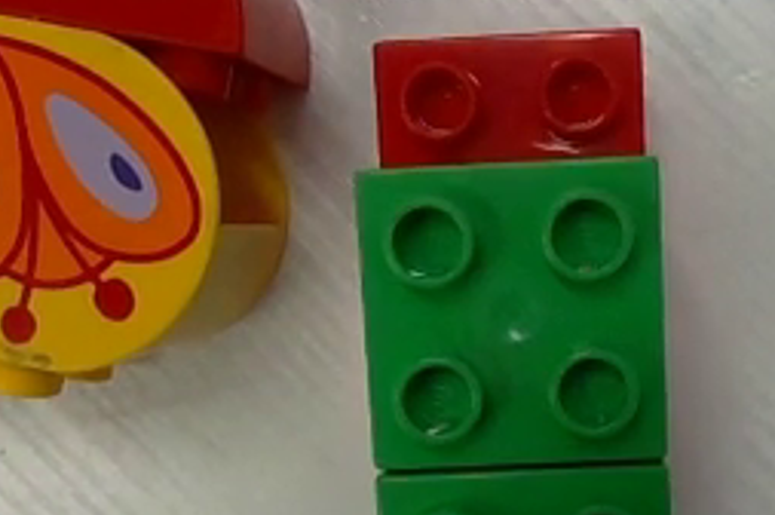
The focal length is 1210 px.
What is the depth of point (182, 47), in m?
0.131
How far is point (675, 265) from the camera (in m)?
0.161
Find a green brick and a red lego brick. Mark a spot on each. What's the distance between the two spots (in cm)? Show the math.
Green brick: at (513, 274), depth ≈ 12.4 cm
Red lego brick: at (546, 93), depth ≈ 13.4 cm
Difference across the image ≈ 2.2 cm
Depth difference = 13.4 - 12.4 = 1.0 cm
Distance = sqrt(difference across the image^2 + depth difference^2) = sqrt(2.2^2 + 1.0^2) = 2.4 cm
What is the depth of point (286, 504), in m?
0.169
